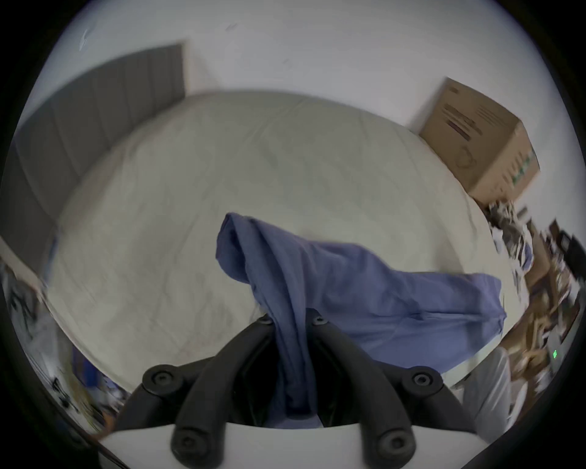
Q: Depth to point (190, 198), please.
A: About 261 millimeters.
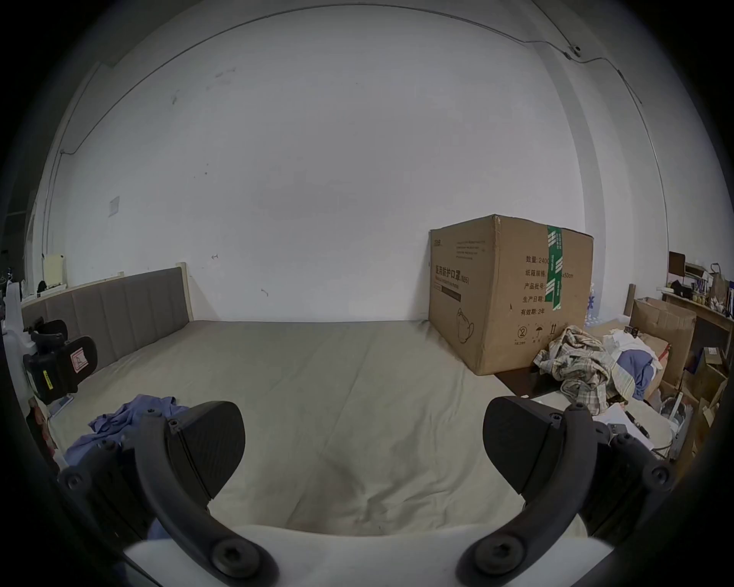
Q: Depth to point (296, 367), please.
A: About 681 millimeters.
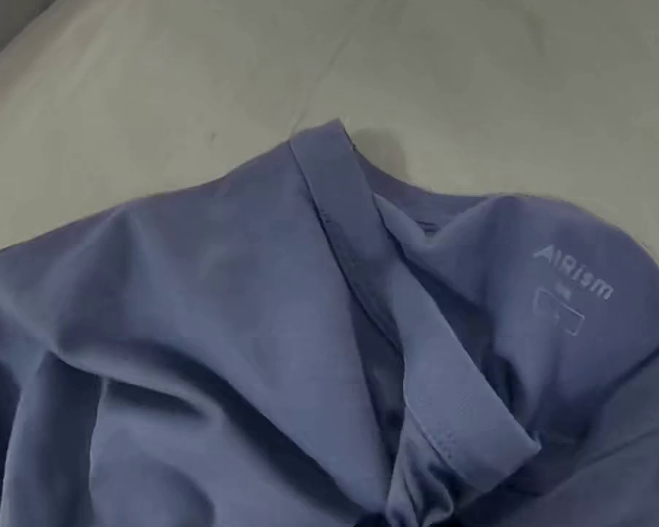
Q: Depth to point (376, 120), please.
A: About 176 millimeters.
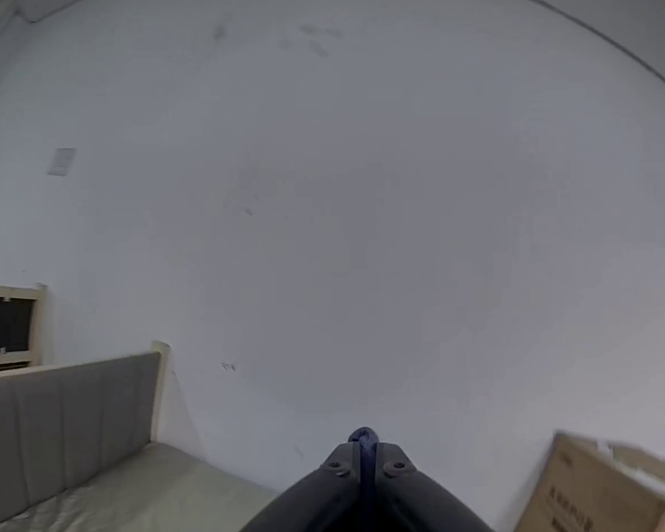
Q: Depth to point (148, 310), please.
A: About 1145 millimeters.
